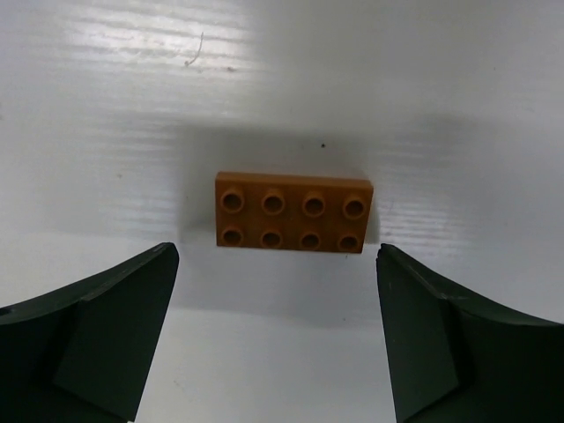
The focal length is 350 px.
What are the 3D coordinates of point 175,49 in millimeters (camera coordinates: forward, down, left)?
(124, -60, 38)

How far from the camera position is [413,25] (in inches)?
4.76

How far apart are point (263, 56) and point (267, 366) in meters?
0.158

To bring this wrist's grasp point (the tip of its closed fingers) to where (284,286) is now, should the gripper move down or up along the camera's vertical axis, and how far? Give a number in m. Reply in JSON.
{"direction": "down", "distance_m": 0.019}

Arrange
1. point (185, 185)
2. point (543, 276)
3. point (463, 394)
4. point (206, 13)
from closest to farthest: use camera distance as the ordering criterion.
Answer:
point (463, 394)
point (206, 13)
point (185, 185)
point (543, 276)

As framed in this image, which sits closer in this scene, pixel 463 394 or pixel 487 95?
pixel 463 394

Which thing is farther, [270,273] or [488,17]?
[270,273]

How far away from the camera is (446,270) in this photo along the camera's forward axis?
0.166 m

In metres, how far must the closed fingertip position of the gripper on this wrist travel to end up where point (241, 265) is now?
0.022

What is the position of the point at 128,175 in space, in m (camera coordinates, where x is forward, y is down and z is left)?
(0.145, -0.016, 0.065)

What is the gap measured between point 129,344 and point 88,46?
10.5cm

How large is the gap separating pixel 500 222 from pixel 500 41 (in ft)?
0.248

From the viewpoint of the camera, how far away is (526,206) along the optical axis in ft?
0.497

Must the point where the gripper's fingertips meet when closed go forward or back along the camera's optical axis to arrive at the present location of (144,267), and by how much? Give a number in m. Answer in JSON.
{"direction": "back", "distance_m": 0.033}

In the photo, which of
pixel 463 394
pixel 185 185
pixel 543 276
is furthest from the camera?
pixel 543 276

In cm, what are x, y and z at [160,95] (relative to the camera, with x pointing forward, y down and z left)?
(13.1, -4.5, 4.6)

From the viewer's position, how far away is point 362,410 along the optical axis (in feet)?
0.692

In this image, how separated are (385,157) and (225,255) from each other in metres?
0.083

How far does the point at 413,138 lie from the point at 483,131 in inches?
1.09

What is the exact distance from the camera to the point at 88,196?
0.149 metres

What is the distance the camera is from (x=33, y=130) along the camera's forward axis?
0.449 ft

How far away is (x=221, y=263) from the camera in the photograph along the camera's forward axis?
0.164m

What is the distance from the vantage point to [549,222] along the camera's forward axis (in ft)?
0.509

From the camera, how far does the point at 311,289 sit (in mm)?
171

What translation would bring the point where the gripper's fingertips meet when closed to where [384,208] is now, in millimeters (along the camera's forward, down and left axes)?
(2, -19, -51)

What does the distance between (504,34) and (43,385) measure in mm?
171

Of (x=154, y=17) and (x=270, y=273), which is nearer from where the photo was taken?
(x=154, y=17)
